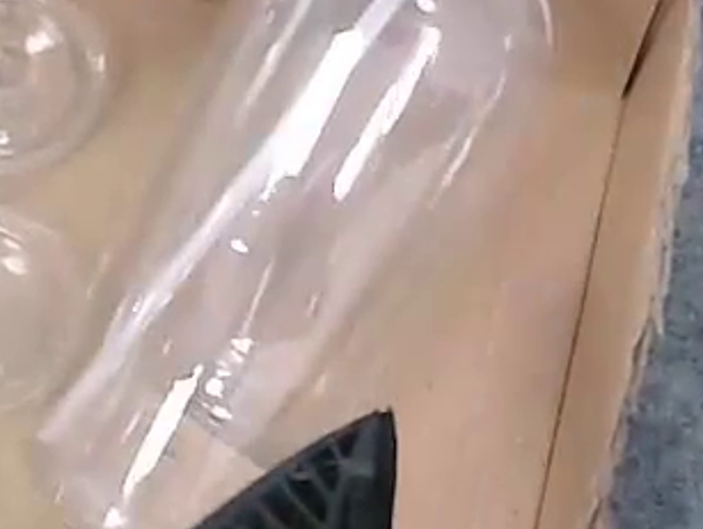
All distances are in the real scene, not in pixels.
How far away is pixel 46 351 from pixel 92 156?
0.038m

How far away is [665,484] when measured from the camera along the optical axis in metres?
0.178

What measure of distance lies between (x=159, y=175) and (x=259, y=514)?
0.107 m

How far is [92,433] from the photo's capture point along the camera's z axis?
191 millimetres

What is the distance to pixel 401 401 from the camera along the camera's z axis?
18.9 cm

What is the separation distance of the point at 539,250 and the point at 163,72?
3.16 inches

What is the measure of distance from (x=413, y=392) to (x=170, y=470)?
0.148 feet

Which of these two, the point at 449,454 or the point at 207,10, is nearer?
the point at 449,454

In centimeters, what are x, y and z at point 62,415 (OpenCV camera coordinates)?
(-5.1, 2.7, 19.3)

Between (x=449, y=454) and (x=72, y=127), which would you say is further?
(x=72, y=127)

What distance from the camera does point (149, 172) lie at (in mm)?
203

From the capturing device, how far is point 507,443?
0.185 m

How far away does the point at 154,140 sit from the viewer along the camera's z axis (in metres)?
0.204

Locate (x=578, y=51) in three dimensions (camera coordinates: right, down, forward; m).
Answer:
(0.041, -0.039, 0.186)

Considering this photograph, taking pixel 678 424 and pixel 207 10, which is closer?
pixel 678 424

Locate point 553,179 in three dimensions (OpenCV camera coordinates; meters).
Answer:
(0.039, -0.016, 0.196)

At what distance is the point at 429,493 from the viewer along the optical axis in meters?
0.185

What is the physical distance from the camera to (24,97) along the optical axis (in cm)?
21.1

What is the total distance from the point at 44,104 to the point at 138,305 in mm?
47

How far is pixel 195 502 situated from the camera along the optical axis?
0.188 meters

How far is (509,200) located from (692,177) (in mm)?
35
